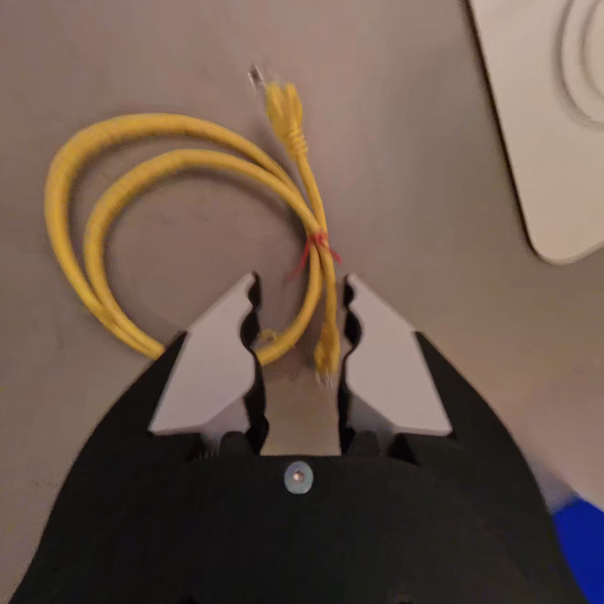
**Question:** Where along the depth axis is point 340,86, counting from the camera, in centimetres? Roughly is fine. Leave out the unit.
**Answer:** 14

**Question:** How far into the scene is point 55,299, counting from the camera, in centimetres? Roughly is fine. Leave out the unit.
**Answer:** 14

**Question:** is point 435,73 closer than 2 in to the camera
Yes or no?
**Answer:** no

